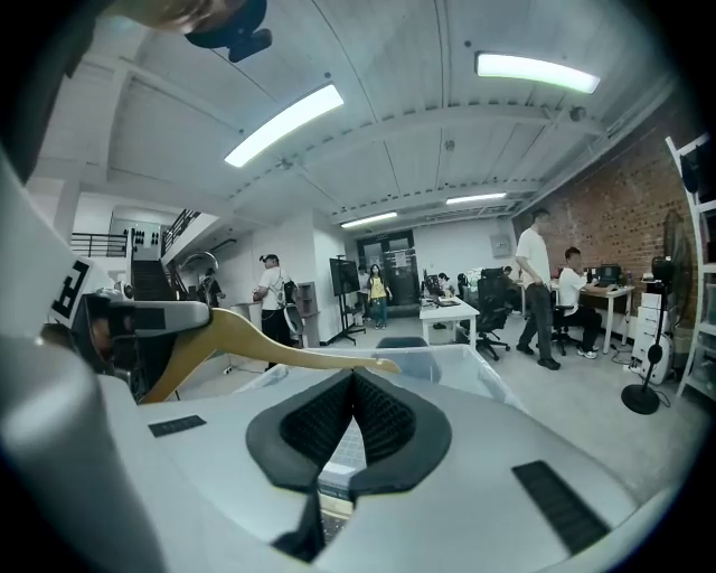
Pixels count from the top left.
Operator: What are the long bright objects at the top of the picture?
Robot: Ceiling lights
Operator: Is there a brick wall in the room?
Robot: Yes, there is
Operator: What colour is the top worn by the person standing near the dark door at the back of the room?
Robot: Yellow
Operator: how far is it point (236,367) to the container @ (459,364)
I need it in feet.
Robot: roughly 10.1ft
